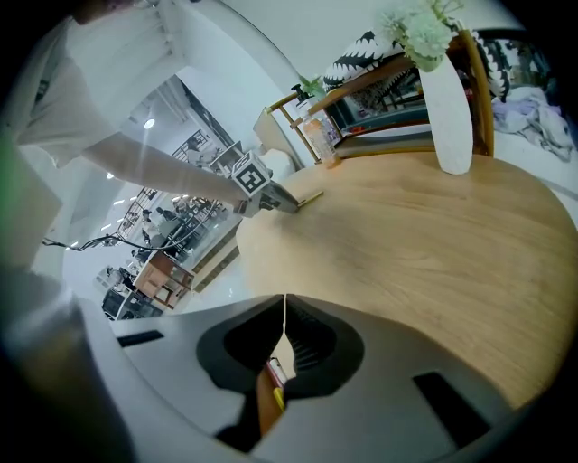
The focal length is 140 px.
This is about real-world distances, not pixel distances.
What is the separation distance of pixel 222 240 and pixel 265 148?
1.397 m

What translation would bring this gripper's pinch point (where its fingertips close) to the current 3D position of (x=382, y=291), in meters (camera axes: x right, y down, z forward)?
(0.120, 0.020, 0.026)

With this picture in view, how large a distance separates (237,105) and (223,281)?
2.159 m

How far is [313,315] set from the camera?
7.3 cm

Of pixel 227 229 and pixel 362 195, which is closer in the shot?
pixel 362 195

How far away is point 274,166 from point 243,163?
1.274 m

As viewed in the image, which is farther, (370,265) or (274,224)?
(274,224)

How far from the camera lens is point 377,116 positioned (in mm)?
685

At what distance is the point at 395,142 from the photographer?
1.244 ft

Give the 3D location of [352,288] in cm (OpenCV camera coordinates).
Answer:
(8.7, 7.7, 15.9)

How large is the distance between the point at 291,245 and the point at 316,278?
4.48 inches

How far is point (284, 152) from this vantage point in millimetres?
1356

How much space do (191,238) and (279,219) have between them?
3.370 meters

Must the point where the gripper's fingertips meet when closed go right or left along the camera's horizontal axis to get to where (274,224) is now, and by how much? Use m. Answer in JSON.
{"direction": "left", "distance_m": 0.029}

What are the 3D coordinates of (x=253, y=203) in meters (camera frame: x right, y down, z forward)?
(-0.080, -0.065, 0.331)

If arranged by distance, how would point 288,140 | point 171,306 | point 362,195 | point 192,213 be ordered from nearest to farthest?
1. point 362,195
2. point 288,140
3. point 171,306
4. point 192,213

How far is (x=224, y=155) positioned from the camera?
5.904 feet

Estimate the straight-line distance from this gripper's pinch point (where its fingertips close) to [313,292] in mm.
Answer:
105

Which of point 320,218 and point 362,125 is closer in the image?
point 320,218

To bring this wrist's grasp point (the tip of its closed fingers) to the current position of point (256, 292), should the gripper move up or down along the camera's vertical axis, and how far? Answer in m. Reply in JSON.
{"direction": "down", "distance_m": 0.078}

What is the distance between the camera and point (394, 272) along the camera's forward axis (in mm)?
137

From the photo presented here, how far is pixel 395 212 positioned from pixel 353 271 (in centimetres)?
12.3

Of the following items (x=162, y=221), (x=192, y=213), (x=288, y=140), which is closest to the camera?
(x=288, y=140)

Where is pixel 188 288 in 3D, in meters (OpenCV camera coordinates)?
(-1.539, 0.944, 1.801)

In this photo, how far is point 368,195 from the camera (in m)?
0.258

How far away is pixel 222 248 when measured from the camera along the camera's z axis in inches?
70.45

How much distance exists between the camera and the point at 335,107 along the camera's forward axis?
91.1cm
